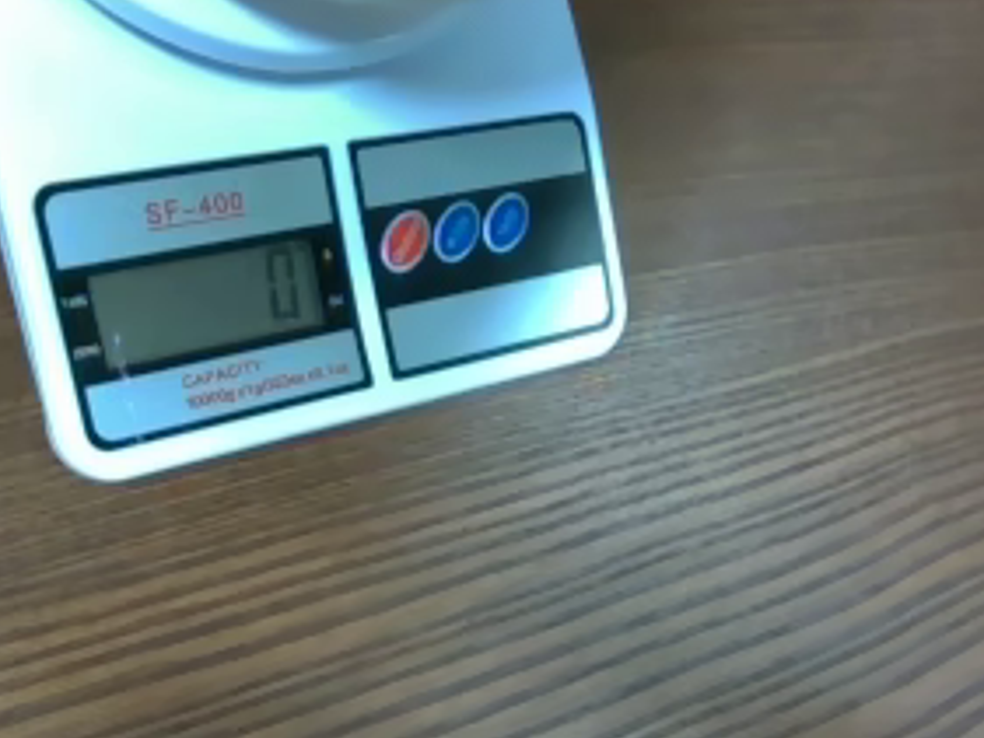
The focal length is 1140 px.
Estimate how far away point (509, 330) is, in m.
0.280
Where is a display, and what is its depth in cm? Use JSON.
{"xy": [183, 309], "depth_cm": 24.2}
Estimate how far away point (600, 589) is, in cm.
30.5
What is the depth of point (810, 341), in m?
0.342
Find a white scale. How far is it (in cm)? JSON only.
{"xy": [306, 229], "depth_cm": 25.4}
